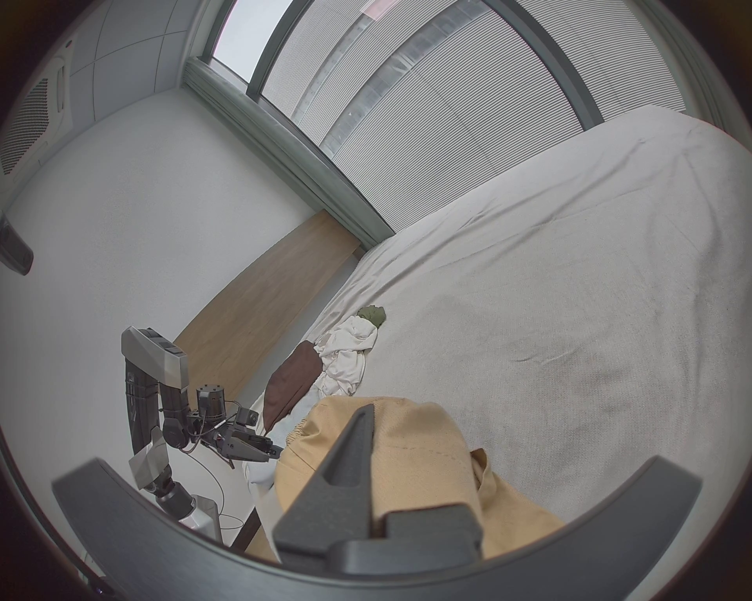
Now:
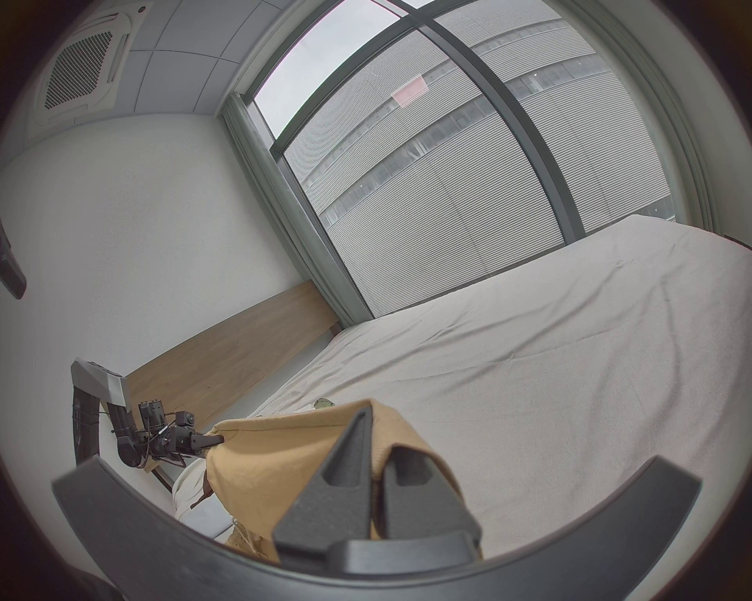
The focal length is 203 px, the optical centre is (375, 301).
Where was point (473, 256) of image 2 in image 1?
[490, 150]
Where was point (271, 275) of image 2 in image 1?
[283, 213]
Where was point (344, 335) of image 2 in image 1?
[369, 255]
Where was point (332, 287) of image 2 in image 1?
[347, 210]
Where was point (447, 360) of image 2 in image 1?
[486, 238]
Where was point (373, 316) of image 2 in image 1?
[394, 231]
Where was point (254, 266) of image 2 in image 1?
[264, 209]
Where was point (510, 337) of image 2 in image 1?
[546, 205]
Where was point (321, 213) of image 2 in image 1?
[318, 139]
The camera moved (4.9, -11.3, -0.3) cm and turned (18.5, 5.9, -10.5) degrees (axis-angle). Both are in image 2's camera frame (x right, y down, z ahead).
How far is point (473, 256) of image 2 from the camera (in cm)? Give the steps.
Match in image 1: (490, 150)
Lens distortion: too large to triangulate
Estimated depth ≈ 108.5 cm
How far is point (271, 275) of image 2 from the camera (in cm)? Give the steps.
Match in image 1: (283, 213)
Lens distortion: too large to triangulate
Estimated depth ≈ 135.8 cm
